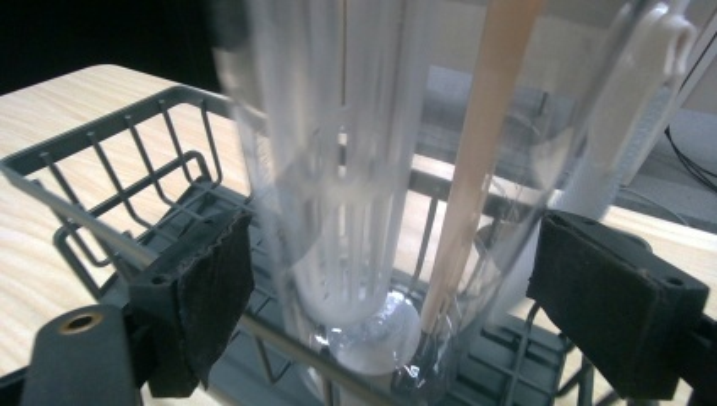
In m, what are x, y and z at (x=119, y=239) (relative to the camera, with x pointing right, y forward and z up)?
(-0.068, 0.104, -0.010)

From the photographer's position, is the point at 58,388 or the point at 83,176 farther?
the point at 83,176

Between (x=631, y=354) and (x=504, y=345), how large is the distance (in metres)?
0.141

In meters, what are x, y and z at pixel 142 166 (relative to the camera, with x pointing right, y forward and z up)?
(-0.188, 0.320, 0.032)

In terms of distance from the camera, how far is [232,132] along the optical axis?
0.365m

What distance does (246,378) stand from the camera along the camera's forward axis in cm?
17.3

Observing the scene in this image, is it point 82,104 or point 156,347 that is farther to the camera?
point 82,104

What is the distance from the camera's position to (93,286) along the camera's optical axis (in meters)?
0.201

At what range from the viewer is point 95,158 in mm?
326

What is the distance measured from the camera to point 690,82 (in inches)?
44.05

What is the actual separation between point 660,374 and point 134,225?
0.968ft

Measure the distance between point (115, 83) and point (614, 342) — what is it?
0.531m

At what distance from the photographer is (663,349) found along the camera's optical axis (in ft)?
0.208

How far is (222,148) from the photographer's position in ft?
1.130

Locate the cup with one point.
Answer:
(372,170)

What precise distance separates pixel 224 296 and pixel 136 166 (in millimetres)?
296

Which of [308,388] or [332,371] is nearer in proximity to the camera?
[332,371]

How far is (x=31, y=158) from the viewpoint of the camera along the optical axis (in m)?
0.155
